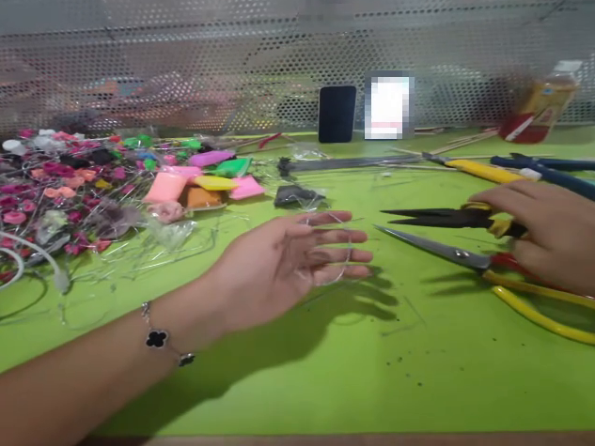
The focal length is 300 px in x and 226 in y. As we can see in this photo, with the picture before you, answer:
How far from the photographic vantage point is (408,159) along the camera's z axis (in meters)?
0.545

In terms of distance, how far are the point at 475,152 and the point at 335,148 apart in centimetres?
25.0

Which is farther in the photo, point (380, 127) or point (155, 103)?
point (155, 103)

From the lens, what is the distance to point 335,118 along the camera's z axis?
0.561 m

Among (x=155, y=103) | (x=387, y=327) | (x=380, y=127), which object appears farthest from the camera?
(x=155, y=103)

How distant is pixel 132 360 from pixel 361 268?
0.184 m

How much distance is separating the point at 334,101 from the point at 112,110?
21.93 inches

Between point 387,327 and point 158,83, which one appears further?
point 158,83

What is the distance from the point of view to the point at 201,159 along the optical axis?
18.55 inches

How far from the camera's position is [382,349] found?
0.951 feet

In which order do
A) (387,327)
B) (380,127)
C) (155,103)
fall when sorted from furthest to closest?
(155,103)
(380,127)
(387,327)

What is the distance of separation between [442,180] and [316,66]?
64.8cm

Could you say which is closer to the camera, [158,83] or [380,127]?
[380,127]

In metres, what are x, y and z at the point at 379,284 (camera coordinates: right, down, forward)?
(0.083, 0.082, 0.339)

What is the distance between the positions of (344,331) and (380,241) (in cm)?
14.6

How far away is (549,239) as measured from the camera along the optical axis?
255mm

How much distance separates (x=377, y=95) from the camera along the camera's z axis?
562 mm

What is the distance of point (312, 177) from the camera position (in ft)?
1.644

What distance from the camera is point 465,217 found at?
28.1cm

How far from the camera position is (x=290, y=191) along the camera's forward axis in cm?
42.2

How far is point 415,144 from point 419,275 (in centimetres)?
38.6

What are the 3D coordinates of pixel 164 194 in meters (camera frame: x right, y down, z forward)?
(-0.200, -0.056, 0.423)

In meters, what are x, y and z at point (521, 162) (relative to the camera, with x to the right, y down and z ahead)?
(0.370, -0.138, 0.518)
